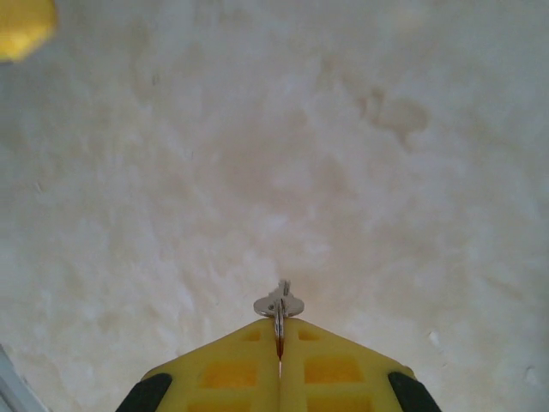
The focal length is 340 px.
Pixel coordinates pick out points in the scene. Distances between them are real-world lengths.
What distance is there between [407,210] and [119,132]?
18.8 centimetres

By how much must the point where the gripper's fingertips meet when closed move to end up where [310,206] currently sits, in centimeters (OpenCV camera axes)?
(2.0, -3.7, 10.7)

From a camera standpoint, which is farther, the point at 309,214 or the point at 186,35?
the point at 186,35

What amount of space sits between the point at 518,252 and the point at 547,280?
0.020 m

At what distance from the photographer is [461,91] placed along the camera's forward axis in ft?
0.646

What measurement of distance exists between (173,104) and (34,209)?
0.382 feet

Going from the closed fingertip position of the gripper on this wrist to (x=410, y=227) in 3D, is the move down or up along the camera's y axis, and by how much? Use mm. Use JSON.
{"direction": "up", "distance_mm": 25}

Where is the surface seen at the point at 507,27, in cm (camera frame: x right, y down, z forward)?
(13.8, -10.8, 19.8)

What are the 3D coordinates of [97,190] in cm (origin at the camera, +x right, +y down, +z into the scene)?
(-11.5, -1.2, 21.8)

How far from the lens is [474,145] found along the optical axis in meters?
0.193

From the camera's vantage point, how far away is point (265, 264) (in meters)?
0.200

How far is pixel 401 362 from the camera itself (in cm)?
18.4

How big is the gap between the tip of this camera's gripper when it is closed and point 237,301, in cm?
11.0

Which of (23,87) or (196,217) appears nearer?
(196,217)

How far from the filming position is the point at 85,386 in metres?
0.204

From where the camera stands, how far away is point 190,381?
0.062 metres

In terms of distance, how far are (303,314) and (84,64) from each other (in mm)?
221

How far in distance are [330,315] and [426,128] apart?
0.122 m

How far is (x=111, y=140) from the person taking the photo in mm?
221

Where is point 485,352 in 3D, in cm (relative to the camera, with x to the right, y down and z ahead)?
(11.4, 7.7, 18.0)

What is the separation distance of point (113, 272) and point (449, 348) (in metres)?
0.201

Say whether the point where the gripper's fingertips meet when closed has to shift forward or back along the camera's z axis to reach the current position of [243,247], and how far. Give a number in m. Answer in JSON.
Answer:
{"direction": "forward", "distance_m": 0.109}

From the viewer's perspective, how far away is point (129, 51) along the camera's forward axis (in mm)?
227

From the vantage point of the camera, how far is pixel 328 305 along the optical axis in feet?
0.631

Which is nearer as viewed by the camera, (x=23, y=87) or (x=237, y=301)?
(x=237, y=301)
